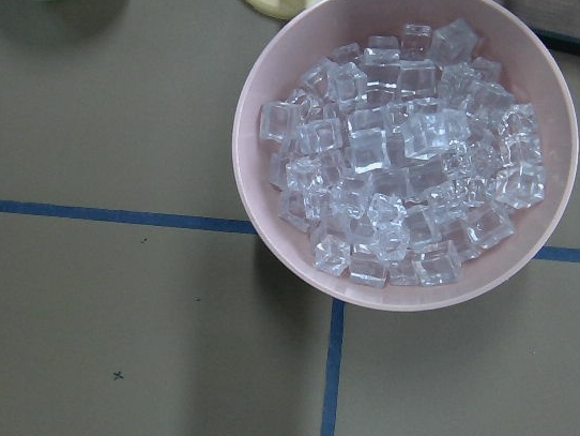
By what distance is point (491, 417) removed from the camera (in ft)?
1.170

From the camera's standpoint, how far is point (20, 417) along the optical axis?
394 mm

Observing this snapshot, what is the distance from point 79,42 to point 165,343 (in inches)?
10.44

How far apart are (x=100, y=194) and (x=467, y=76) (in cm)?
29.5

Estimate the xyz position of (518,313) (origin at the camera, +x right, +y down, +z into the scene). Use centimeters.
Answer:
(17.1, 7.1, 36.4)

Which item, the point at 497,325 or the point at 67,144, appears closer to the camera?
the point at 497,325

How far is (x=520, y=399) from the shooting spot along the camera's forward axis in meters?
0.356

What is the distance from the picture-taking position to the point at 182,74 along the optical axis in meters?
0.417

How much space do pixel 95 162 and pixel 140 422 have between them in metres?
0.211

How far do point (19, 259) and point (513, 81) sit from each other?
398 millimetres

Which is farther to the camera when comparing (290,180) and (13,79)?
(13,79)

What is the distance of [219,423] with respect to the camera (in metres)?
0.377

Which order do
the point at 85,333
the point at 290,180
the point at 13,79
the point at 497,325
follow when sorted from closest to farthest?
the point at 290,180
the point at 497,325
the point at 85,333
the point at 13,79

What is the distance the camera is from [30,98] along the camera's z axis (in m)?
0.429

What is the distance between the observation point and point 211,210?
1.311 ft

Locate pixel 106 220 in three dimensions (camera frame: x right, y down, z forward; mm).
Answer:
(-149, 2, 408)

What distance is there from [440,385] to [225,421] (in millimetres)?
165

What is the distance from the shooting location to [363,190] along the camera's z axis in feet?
1.062

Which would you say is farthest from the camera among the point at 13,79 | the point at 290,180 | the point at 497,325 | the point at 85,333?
the point at 13,79

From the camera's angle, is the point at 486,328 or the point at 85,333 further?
the point at 85,333

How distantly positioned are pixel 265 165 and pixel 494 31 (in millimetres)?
170

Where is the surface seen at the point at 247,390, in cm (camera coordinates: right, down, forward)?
(-3.2, 13.2, 37.8)

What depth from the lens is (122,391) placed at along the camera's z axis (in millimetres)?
388
